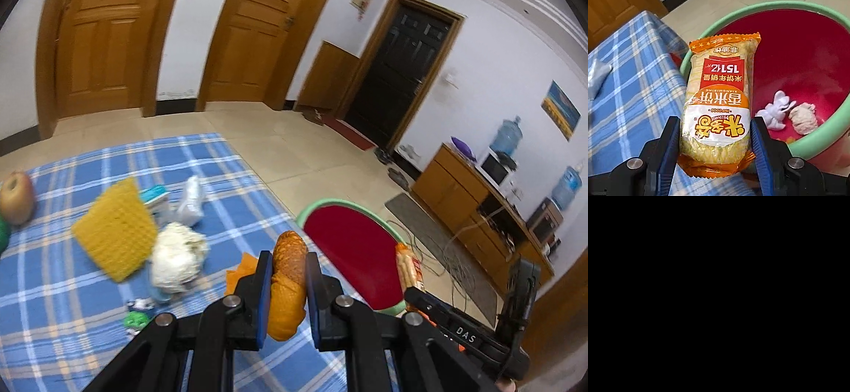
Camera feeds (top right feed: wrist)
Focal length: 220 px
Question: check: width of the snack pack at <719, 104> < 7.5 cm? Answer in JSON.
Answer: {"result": true}

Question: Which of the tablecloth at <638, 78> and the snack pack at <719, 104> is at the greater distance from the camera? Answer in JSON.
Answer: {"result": "tablecloth"}

